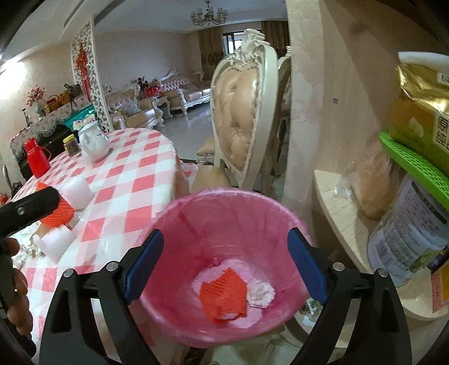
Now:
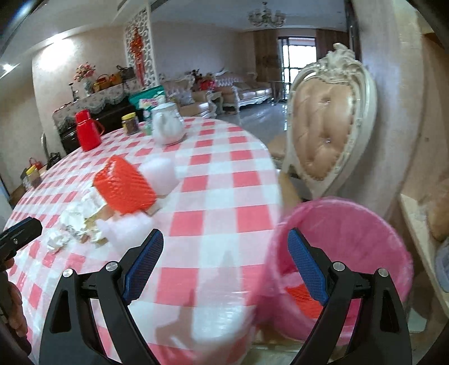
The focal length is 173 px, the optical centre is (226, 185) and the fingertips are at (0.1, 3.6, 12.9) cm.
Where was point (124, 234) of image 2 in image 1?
[51, 244]
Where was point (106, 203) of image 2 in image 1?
[41, 222]
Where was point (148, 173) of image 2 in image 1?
[65, 192]
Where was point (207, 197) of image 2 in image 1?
[110, 205]
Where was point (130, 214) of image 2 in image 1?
[56, 228]
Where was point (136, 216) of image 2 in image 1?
[60, 229]
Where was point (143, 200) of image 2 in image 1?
[63, 216]
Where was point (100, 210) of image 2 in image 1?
[38, 228]
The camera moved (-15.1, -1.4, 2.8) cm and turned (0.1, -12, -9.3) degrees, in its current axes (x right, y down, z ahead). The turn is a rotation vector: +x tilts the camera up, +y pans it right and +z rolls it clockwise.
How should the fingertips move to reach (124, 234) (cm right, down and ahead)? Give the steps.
Match in image 1: (51, 244)
Lens distortion: too large to triangulate
Depth by eye ≈ 22.7 cm
Right of the camera ≈ -15.8 cm
Down from the camera ≈ 7.6 cm
From the fingertips = (right, down, depth) − fingertips = (-15.8, 7.6, 22.7) − (0.1, 3.6, 12.9) = (-15.9, 4.0, 9.8) cm
If I closed now, would that point be between the fingertips? no
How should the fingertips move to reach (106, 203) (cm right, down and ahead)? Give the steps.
Match in image 1: (41, 222)
Lens distortion: large, but it has little effect on this depth
Without the rotation = (41, 222) rotated by (-0.1, 12, 9.3) degrees = (102, 193)
Parallax in y = 193 − 203 = -10 px
Pixels from centre = 193 − 185 = 8 px
Depth = (focal length × move down − pixels from centre × move ahead) / parallax = (173 × (-1.4) − 8 × 2.8) / (-10) = (-242.2 − 22.4) / (-10) = -264.6 / (-10) = 26.5 cm
Right of the camera ≈ -22.2 cm
Down from the camera ≈ 3.4 cm
From the fingertips = (right, down, depth) − fingertips = (-22.2, 3.4, 26.5) − (0.1, 3.6, 12.9) = (-22.3, -0.2, 13.6) cm
If I closed now, would that point be between the fingertips? no
